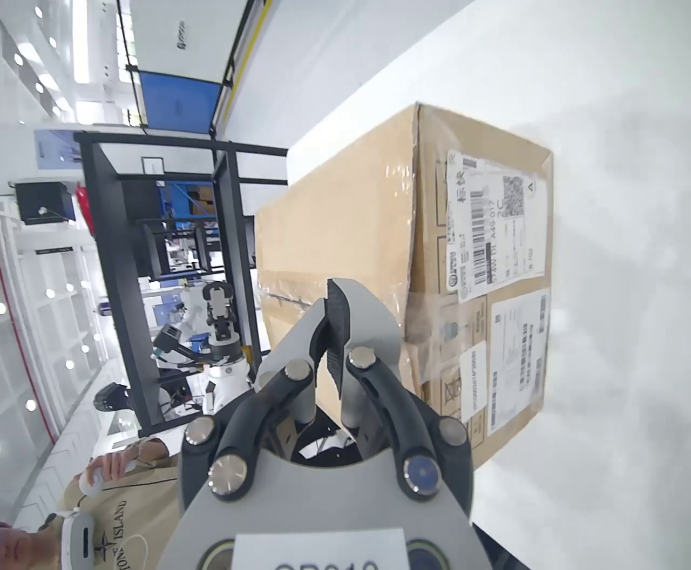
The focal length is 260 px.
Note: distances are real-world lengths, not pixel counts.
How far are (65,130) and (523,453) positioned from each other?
4630 millimetres

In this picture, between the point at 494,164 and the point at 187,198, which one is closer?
the point at 494,164

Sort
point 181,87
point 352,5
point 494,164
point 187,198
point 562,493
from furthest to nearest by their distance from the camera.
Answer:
1. point 187,198
2. point 181,87
3. point 352,5
4. point 562,493
5. point 494,164

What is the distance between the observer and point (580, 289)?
0.205 metres

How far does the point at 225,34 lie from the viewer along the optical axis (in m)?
2.345

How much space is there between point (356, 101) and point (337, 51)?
57.53 inches

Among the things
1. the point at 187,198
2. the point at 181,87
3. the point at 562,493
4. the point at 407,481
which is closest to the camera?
the point at 407,481

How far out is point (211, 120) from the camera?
369.7 cm

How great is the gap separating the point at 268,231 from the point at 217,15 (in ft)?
10.197

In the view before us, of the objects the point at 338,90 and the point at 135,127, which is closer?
the point at 338,90

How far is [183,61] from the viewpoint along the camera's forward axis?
2584 mm

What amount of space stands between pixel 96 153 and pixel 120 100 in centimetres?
442.8

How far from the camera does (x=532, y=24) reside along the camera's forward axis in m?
0.189

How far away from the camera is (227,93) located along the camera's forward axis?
10.578 ft

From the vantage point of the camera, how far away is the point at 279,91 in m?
2.129

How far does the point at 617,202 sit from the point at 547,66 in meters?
0.122

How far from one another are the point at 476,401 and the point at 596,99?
0.786 feet

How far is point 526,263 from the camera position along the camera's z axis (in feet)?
0.647

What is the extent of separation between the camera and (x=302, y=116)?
1.869m

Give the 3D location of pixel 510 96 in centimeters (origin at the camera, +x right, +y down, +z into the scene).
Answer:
(15.0, -16.7, 21.8)

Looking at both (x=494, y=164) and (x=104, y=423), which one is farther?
(x=104, y=423)

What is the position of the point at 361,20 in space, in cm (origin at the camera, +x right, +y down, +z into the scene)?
(10.0, -133.7, 122.6)

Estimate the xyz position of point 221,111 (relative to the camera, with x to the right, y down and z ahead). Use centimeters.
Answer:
(-171.8, -245.6, 358.5)
